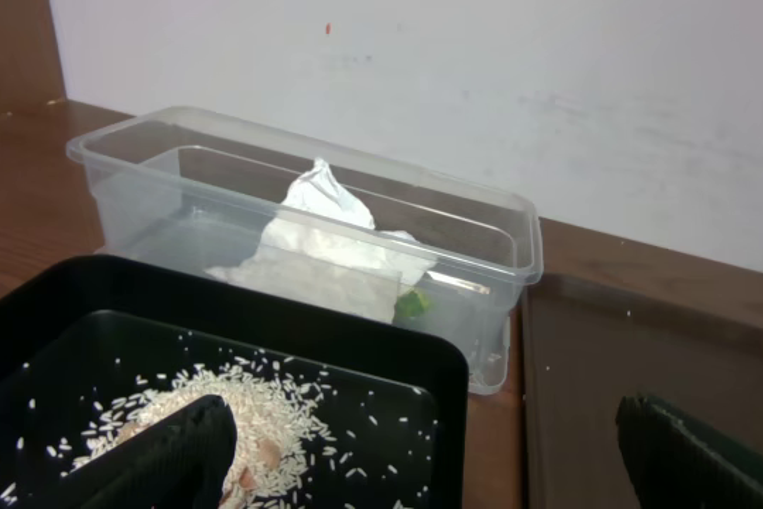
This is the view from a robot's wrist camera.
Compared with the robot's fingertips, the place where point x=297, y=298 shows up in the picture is higher.
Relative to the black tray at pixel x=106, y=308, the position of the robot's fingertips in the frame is lower.
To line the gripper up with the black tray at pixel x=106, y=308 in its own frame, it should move 0.220 m left and 0.101 m down.
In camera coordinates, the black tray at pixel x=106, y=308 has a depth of 0.317 m.
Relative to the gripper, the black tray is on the left.
